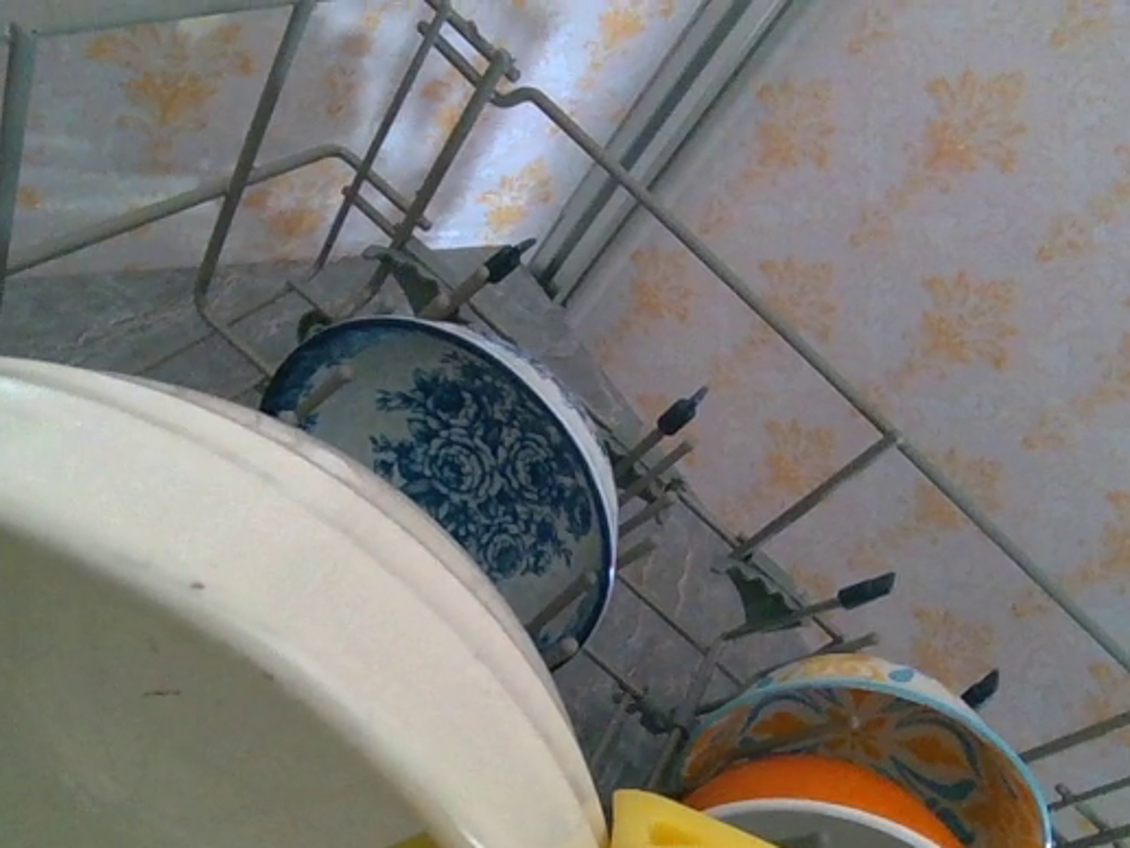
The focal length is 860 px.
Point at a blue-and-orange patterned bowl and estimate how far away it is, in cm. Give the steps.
Pixel: (870, 711)
Edge pixels: (726, 704), (1048, 822)
Span in the image = √((1048 - 726)² + (822 - 704)²) = 343 px
Real span ≈ 10.3 cm
Distance from the camera = focal length · real span / span in the image = 860 · 10.3 / 343 = 25.8 cm
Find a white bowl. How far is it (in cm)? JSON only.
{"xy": [156, 711], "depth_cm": 10.6}
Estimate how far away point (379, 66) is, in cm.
35.7
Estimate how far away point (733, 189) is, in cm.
49.6
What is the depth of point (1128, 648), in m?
0.435
